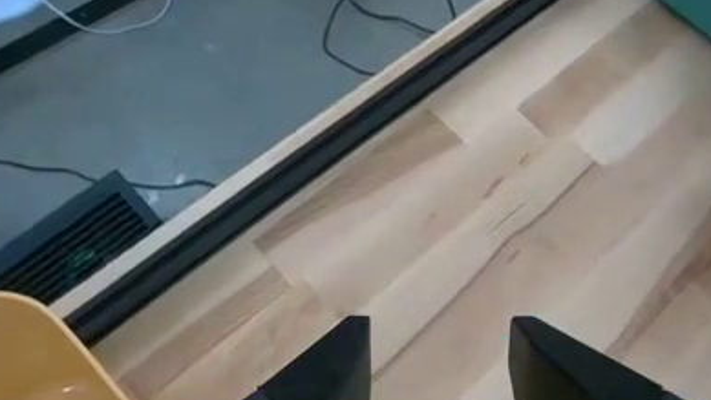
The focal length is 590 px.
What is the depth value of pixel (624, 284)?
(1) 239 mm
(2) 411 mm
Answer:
(2)
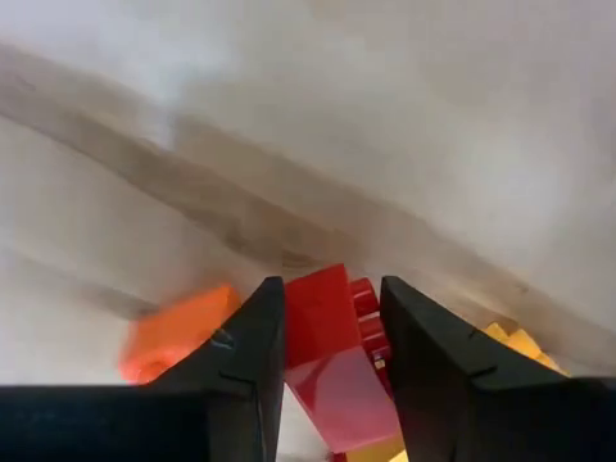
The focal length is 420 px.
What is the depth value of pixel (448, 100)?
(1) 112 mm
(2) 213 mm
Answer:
(1)
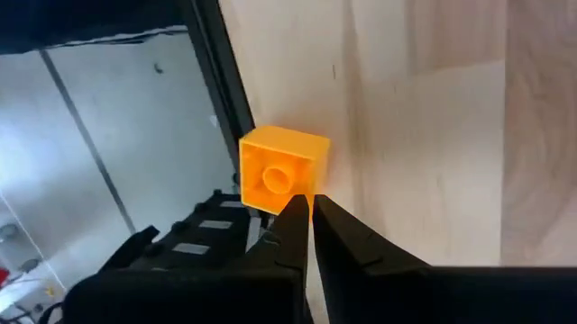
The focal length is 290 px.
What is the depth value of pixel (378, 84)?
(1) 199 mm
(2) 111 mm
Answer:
(2)
